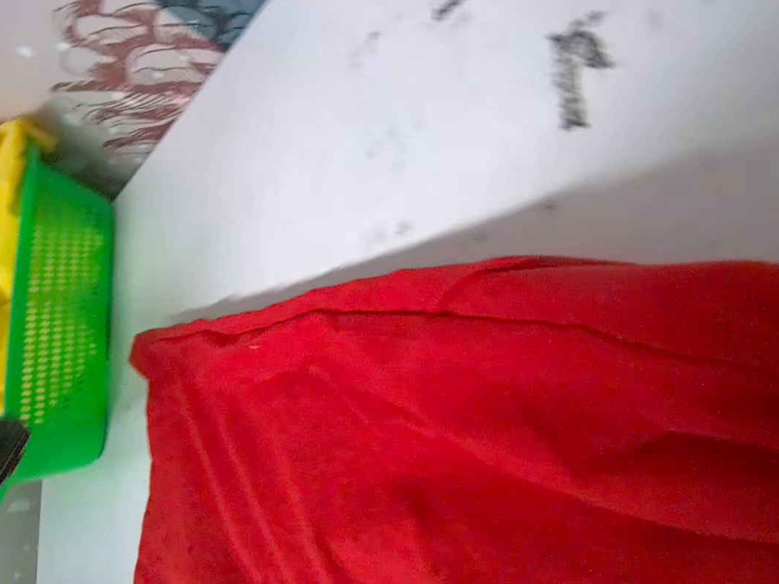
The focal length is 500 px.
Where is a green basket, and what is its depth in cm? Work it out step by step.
Position in the image: (56, 367)
Endpoints: (53, 474), (64, 175)
Size in pixels = √((64 − 53)² + (474 − 175)²) = 299 px
Physical size ≈ 30.9 cm
Depth = focal length × physical size / size in pixels = 500 × 30.9 / 299 = 51.7 cm
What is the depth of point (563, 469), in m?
0.172
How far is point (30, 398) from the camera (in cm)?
49.0
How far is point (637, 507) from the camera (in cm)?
15.7
